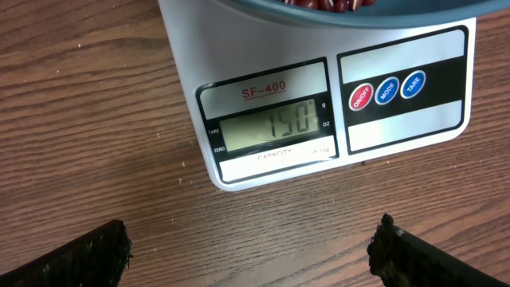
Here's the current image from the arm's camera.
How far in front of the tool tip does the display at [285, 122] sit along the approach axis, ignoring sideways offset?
approx. 6.0 cm
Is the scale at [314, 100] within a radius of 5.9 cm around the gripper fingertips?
no
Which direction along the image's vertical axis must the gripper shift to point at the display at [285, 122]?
up
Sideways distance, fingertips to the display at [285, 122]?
right 1.7 cm
